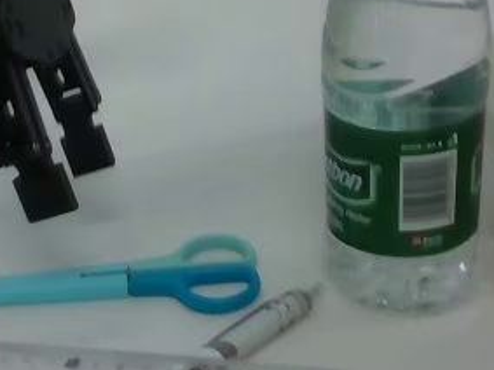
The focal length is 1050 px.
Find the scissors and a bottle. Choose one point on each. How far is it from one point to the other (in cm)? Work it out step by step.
Scissors: at (130, 283), depth ≈ 44.5 cm
Bottle: at (405, 74), depth ≈ 36.7 cm
Difference in the image plane ≈ 12.8 cm
Depth difference = 44.5 - 36.7 = 7.8 cm
Straight-line distance = √(difference in the image plane² + depth difference²) = √(12.8² + 7.8²) = 15.0 cm
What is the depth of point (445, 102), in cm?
37.1
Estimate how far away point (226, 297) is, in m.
0.43
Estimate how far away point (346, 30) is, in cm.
37.3
